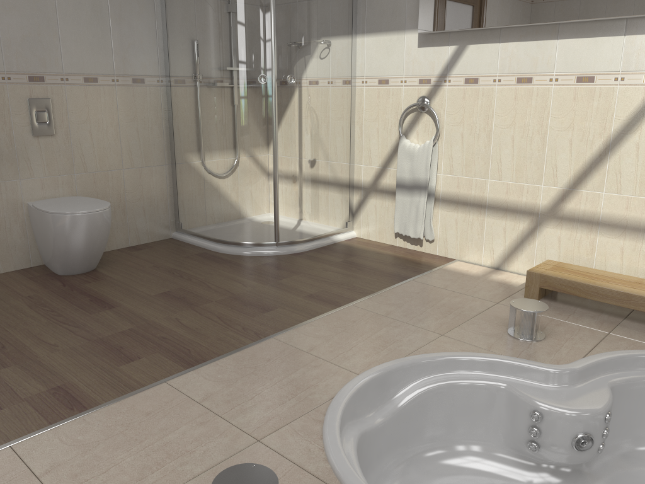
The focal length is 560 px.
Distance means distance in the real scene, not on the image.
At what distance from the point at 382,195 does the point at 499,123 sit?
0.92 m

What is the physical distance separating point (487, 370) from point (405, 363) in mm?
316

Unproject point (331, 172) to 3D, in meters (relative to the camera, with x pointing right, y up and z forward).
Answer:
(0.06, 0.45, 3.62)

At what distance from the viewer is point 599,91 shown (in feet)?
8.73

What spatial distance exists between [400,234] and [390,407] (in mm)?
1765

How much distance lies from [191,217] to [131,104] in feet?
2.59

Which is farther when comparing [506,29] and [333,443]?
[506,29]

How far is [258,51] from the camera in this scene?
3168mm

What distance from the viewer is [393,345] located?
7.31 ft

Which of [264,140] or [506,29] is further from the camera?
[264,140]

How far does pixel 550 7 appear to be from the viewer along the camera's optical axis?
2665 mm

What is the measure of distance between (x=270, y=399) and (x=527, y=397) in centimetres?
89

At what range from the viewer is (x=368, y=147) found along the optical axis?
3.67 meters

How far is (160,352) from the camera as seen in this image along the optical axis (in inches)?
84.8

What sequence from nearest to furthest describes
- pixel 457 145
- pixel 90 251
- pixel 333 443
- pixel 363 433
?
pixel 333 443 < pixel 363 433 < pixel 90 251 < pixel 457 145

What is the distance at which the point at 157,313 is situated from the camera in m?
2.53

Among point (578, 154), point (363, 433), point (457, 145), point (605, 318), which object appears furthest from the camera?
point (457, 145)

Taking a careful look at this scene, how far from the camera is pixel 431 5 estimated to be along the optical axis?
308 cm

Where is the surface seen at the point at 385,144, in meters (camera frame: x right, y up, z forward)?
(0.40, 0.62, 3.57)

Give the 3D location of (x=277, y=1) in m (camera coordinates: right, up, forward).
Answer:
(-0.25, 1.34, 3.12)

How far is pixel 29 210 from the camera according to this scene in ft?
10.1

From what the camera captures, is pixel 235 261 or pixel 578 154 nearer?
pixel 578 154

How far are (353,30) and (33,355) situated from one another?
2.61 m
